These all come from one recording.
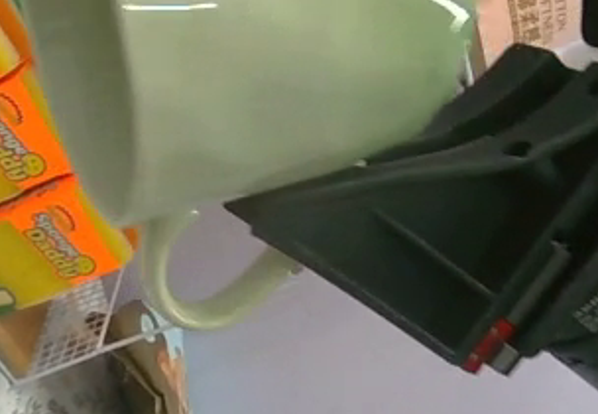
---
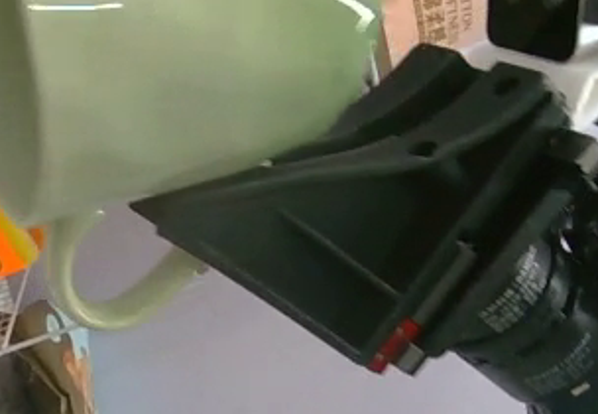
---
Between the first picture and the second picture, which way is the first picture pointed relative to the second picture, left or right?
Left
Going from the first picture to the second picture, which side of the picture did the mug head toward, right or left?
Left
